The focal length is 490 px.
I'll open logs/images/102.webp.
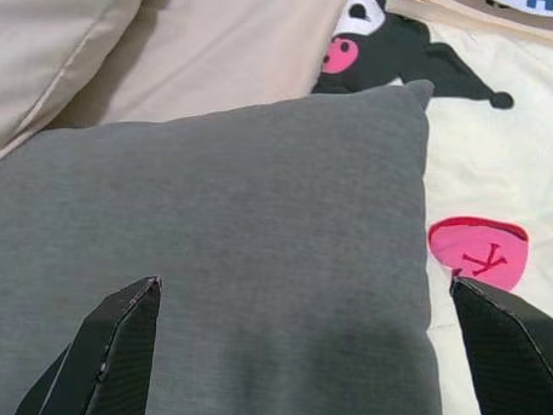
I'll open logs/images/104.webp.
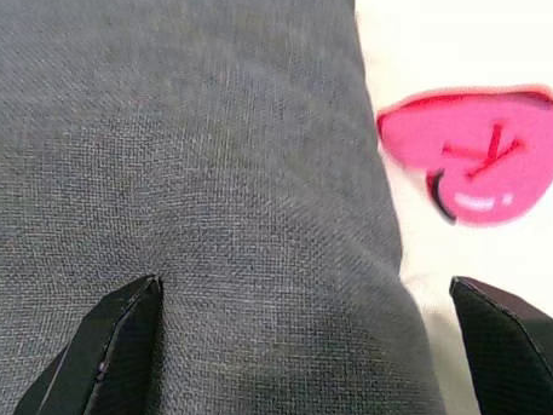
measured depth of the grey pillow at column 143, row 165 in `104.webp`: 0.116 metres.
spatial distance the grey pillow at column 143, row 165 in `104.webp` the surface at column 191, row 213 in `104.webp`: 0.017 metres.
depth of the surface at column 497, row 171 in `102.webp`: 0.359 metres.
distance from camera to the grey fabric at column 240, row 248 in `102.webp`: 0.248 metres.
